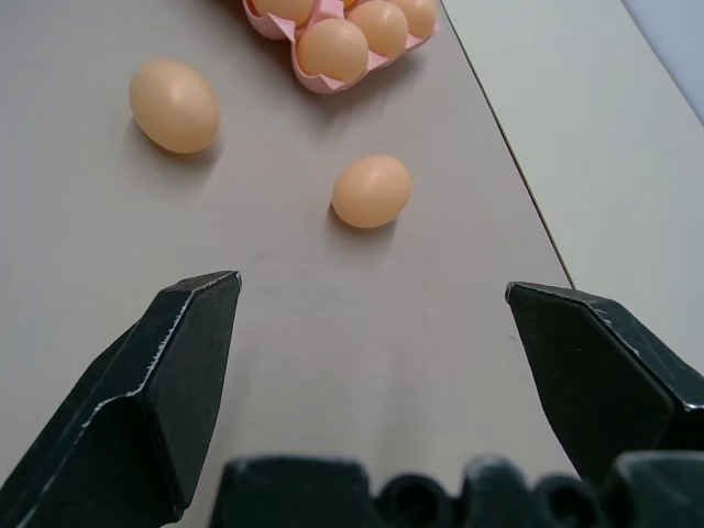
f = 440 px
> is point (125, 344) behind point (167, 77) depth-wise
no
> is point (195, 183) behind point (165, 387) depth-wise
yes
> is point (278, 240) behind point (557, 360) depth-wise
yes
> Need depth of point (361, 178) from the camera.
22.4 cm
